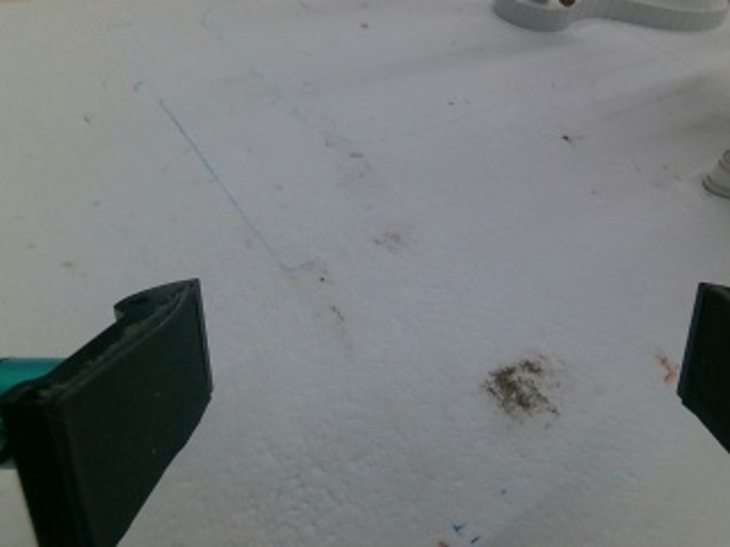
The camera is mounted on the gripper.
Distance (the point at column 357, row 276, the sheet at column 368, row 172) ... 6.2 cm
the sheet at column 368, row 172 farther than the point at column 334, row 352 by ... 6.2 cm
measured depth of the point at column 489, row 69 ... 29.9 cm
